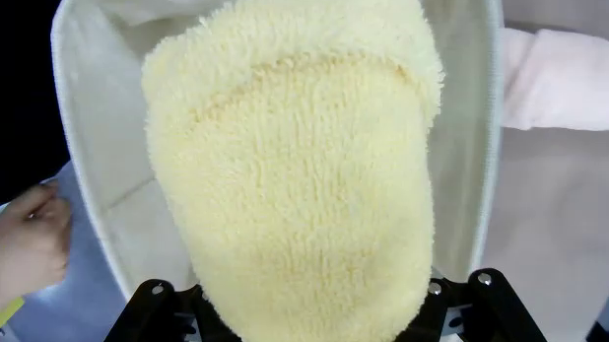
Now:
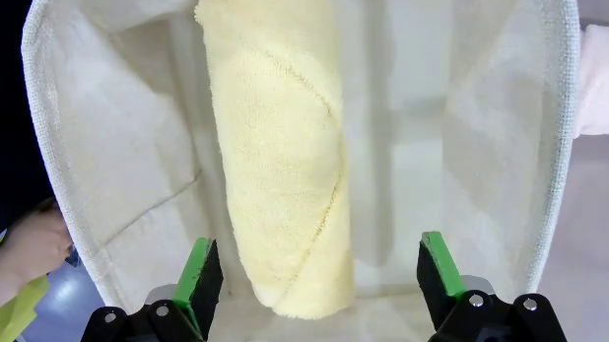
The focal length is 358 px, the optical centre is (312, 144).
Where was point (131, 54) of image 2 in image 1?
[138, 46]
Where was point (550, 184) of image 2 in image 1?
[481, 159]
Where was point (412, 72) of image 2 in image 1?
hidden
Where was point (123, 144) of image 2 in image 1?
[129, 121]
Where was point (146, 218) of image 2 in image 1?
[145, 187]
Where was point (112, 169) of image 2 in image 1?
[120, 141]
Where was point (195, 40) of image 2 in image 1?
hidden
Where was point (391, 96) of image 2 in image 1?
hidden
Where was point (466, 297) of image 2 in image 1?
on the gripper
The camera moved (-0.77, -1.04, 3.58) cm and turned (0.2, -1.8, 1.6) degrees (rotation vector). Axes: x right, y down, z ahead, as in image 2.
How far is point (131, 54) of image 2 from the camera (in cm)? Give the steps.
Match in image 1: (138, 46)
Lens distortion: too large to triangulate
Estimated depth: about 18.3 cm
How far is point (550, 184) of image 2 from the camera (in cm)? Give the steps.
Match in image 1: (481, 159)
Lens distortion: too large to triangulate
Estimated depth: about 11.7 cm
